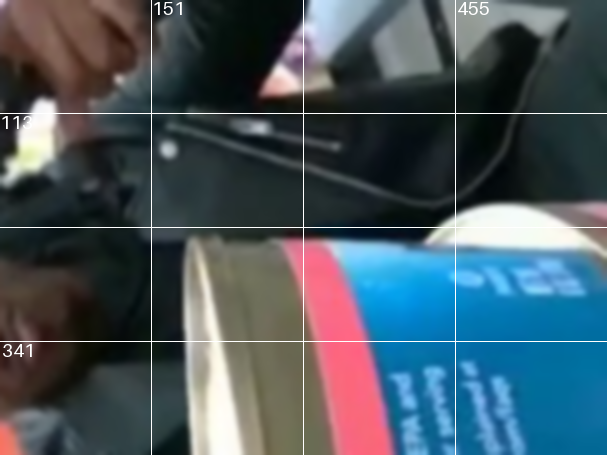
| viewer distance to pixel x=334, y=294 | 0.091 m. |
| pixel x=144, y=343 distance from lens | 0.755 m. |
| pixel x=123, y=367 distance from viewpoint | 0.739 m. |
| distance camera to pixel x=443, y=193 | 0.784 m. |
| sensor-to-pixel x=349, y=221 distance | 0.757 m. |
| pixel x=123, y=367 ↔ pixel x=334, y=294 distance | 0.670 m. |
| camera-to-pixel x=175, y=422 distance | 0.703 m. |
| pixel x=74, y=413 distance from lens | 0.731 m. |
